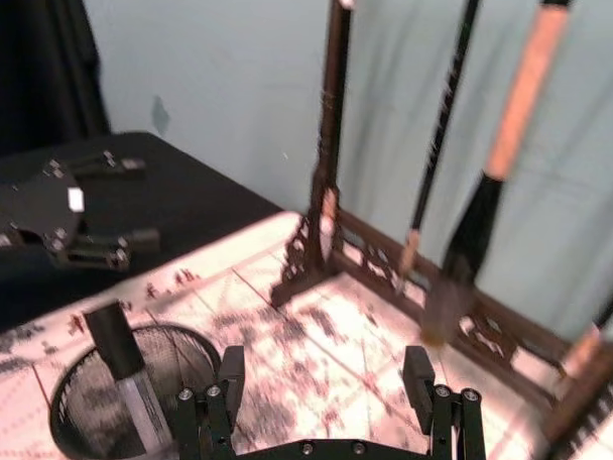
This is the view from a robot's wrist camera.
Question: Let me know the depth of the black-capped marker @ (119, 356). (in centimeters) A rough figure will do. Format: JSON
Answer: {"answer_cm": 22}

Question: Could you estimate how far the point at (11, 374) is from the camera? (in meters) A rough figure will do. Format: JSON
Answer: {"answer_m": 0.32}

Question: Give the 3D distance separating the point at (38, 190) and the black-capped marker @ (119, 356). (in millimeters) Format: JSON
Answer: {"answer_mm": 162}

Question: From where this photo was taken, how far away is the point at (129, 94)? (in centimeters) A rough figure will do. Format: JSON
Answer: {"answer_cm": 78}

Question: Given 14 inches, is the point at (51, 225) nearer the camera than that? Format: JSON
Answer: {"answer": true}

